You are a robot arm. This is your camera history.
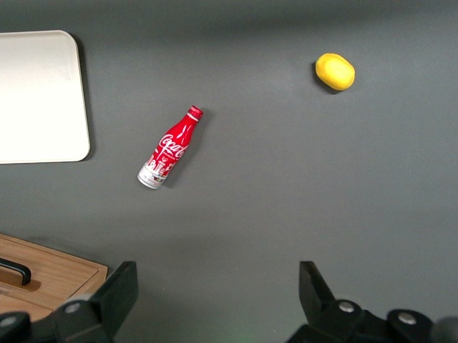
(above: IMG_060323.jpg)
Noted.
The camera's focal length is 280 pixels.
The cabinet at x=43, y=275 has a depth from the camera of 56.5 cm.
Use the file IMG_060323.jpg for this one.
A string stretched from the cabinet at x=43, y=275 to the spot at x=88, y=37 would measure 50.5 cm.
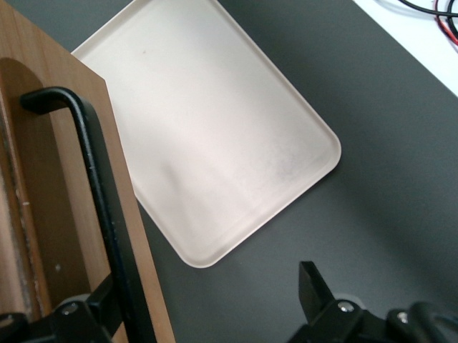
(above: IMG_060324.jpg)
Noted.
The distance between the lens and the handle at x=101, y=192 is 12.2 cm.
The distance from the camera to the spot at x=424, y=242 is 36.8 cm.
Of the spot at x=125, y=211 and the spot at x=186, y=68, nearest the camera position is the spot at x=125, y=211.
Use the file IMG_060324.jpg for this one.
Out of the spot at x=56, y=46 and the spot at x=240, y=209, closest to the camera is the spot at x=56, y=46.
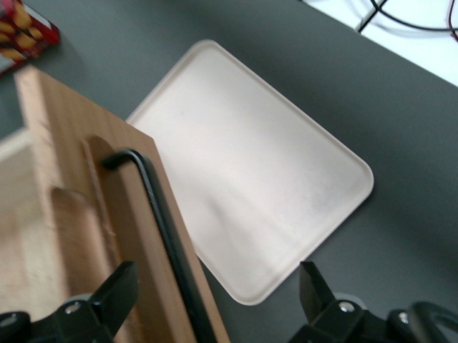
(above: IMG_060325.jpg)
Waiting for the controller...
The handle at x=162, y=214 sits 18.8 cm from the camera.
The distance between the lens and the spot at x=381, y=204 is 37.9 cm.
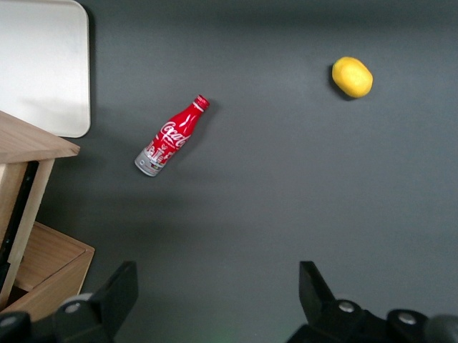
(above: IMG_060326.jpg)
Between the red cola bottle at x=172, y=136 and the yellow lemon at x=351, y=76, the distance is 35.4 cm.
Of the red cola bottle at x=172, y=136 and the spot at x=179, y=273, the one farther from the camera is the spot at x=179, y=273.
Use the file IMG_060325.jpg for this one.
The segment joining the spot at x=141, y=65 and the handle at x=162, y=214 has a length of 43.8 cm.
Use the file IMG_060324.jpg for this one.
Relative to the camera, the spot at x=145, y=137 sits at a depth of 41.0 cm.
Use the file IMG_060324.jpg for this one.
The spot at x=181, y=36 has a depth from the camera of 41.8 cm.
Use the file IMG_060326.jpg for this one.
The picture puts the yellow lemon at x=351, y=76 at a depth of 50.5 cm.
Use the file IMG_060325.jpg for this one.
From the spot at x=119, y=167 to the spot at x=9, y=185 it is 17.4 cm.
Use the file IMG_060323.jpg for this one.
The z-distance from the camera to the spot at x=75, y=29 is 56.5 cm.
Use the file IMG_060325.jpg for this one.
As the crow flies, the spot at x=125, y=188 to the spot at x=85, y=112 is 7.7 cm.
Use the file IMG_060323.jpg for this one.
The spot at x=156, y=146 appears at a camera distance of 60.5 cm.
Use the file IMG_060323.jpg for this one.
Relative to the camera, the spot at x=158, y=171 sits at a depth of 56.6 cm.
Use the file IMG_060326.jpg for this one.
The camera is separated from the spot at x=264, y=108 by 56.3 cm.
